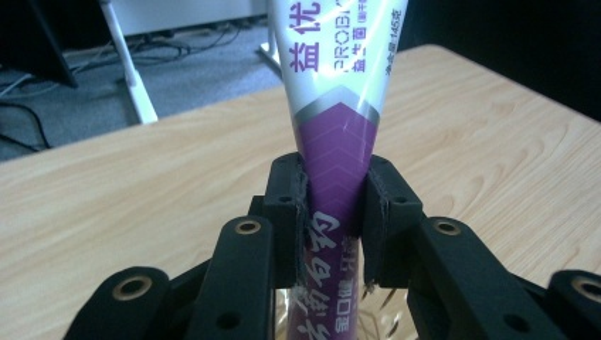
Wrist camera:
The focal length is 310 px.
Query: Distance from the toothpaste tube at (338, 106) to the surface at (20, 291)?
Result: approximately 25.7 cm
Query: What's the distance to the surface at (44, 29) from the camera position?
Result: approximately 111.6 cm
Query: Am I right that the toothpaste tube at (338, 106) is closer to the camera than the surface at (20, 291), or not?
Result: yes
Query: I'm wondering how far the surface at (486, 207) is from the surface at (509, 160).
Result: approximately 8.3 cm
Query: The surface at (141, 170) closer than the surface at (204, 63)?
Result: yes
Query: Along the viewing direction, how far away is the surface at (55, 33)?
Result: approximately 159.8 cm
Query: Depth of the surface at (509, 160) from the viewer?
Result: approximately 32.8 cm
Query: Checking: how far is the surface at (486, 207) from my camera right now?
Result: approximately 28.1 cm
